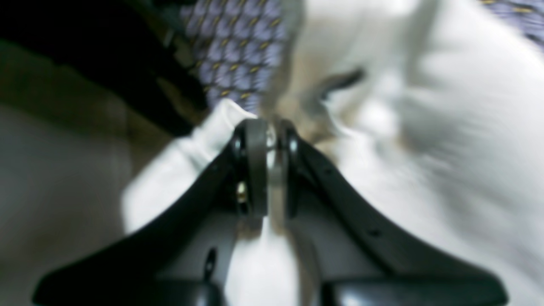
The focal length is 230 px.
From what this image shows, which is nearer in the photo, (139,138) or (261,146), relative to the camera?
(261,146)

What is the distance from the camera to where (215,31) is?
24.2 cm

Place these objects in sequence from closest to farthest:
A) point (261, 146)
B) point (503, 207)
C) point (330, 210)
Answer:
point (330, 210), point (261, 146), point (503, 207)

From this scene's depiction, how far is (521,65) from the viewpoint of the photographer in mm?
123

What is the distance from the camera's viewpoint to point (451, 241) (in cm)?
12.7

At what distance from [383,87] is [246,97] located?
113 mm

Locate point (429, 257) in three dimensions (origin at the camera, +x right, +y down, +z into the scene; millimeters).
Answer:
(34, 22, 50)

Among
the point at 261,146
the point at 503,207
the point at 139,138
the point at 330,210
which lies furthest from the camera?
the point at 139,138

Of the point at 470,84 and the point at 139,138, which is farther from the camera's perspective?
the point at 139,138

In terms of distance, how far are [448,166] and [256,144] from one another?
0.12m

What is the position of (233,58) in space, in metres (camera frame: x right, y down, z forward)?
(-0.037, -0.091, 0.224)

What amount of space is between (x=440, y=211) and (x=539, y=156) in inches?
2.09

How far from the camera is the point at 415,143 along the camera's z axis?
142 millimetres

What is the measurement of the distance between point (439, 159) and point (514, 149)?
0.03m

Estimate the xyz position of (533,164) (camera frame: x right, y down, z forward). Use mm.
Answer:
(133, 6, 116)

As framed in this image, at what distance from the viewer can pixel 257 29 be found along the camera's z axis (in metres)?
0.22

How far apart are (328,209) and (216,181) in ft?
0.12

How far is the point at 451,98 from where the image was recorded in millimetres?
133

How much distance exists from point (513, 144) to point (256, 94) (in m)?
0.17

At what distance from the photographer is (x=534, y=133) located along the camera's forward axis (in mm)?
118

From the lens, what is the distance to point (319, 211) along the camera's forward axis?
2.98 inches

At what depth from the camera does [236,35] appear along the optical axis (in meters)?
0.23
